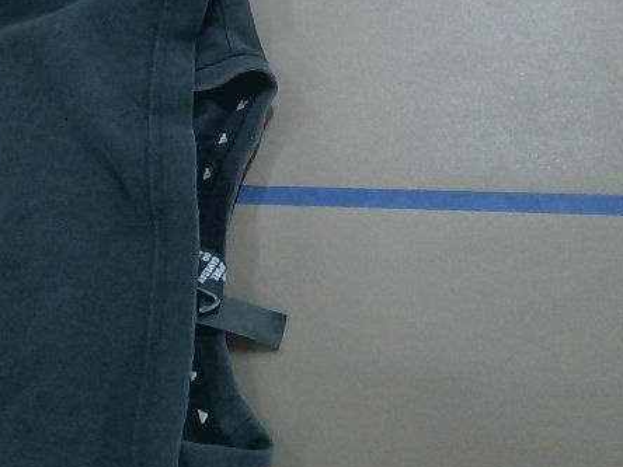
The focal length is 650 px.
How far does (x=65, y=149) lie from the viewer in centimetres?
32.3

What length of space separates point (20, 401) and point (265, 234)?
0.433ft

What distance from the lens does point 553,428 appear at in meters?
0.27

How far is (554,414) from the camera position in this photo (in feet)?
0.89

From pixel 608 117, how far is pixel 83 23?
0.877 feet

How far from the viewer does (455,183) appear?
0.31m

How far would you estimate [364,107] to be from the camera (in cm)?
32.9

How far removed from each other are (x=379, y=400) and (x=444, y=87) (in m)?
0.16

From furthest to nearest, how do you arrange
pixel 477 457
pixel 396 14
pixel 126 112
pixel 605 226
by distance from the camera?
pixel 396 14 → pixel 126 112 → pixel 605 226 → pixel 477 457

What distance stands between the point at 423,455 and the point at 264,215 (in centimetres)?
13.0

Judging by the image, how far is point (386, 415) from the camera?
279 millimetres

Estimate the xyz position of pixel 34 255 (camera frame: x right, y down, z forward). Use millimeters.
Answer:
(-132, 11, 310)

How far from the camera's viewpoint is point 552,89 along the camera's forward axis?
0.32 meters

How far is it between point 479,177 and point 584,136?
0.06m

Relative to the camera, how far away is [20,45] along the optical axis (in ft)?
1.14

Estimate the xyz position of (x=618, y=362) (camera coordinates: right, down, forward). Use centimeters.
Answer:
(13.0, 5.5, 27.5)

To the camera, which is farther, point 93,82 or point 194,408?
point 93,82

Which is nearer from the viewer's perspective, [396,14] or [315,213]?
[315,213]

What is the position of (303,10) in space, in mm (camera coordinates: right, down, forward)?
(-4, -122, 353)

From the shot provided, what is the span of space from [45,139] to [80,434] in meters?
0.15

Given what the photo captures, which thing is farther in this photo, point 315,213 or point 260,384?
point 315,213

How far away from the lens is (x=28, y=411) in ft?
0.95

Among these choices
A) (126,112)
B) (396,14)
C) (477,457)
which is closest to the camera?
(477,457)
